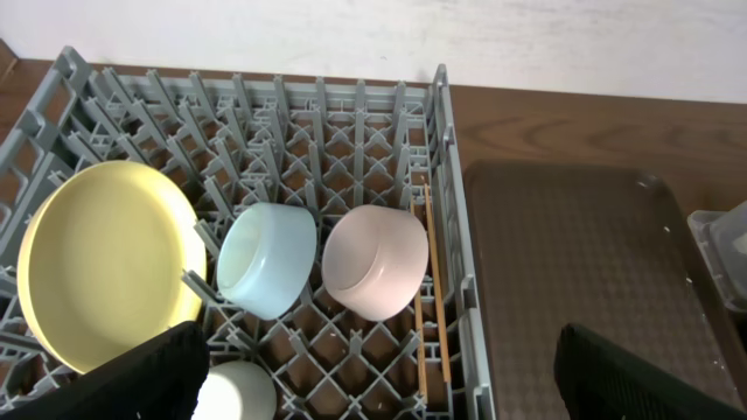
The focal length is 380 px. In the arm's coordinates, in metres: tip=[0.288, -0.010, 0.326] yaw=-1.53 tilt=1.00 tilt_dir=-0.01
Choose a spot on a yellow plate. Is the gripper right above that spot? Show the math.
Yellow plate: at (112, 244)
Where the gripper would land: (348, 414)
Error right in the picture: about -0.215 m
Error up in the picture: about 0.124 m
Picture right, in the arm's axes = (cos(yaw), sin(yaw)) = (cos(-1.53), sin(-1.53)) = (0.041, -0.999)
Picture up, in the arm's axes = (-sin(yaw), cos(yaw)) = (0.999, 0.041)
Move = error right * picture right + error up * picture up = -0.215 * (0.041, -0.999) + 0.124 * (0.999, 0.041) = (0.115, 0.220) m
New position = tip + move = (0.288, -0.010) + (0.115, 0.220) = (0.403, 0.210) m
Distance to move = sqrt(0.115^2 + 0.220^2) = 0.248 m
Lined up (within 0.02 m)? 0.248 >= 0.02, so no
